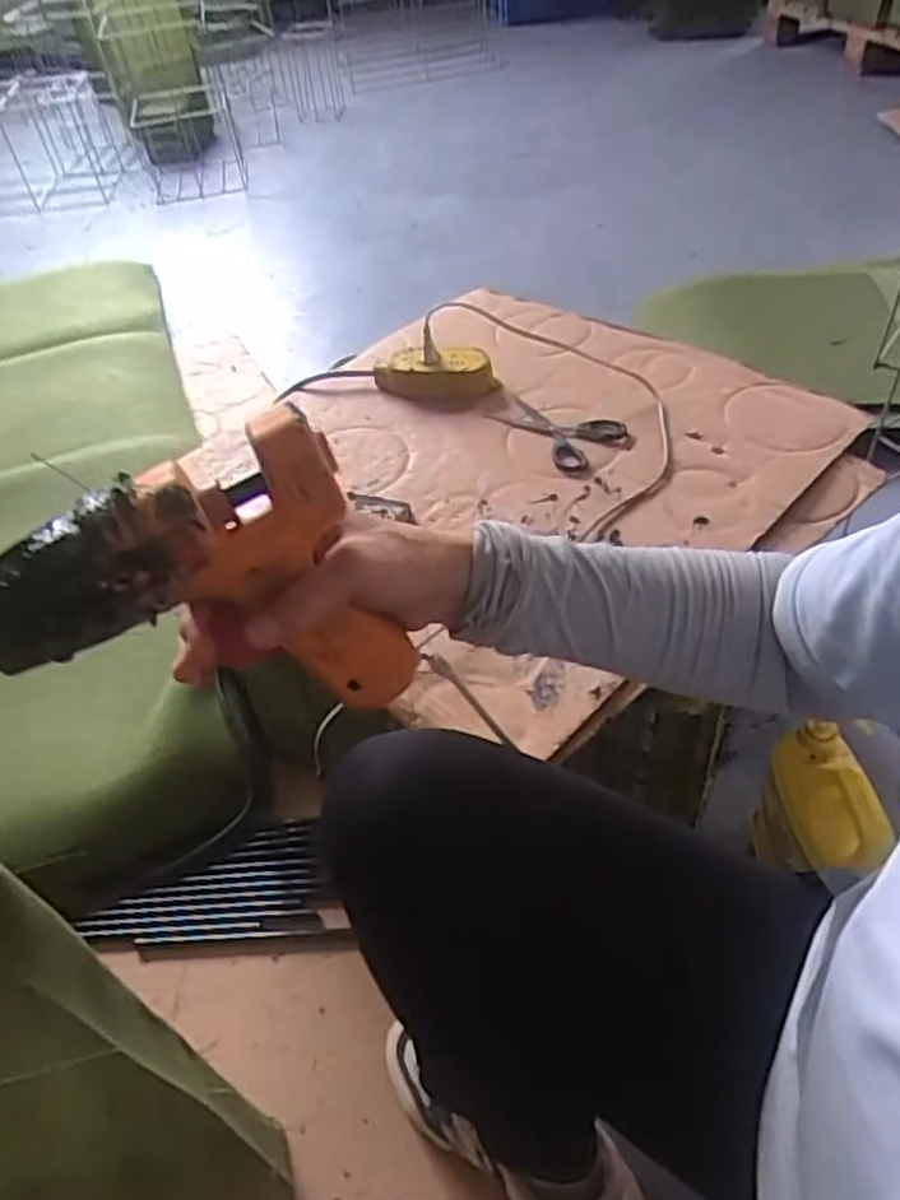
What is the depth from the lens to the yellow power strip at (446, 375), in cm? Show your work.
Edge pixels: (374, 378), (494, 371)
Actual size parallel to the image plane ≈ 13.7 cm
Apparent size = √((494 − 374)² + (378 − 371)²) = 120 px
Focal length ≈ 810 px
Depth = focal length × actual size ÷ apparent size = 810 × 13.7 ÷ 120 = 92.5 cm
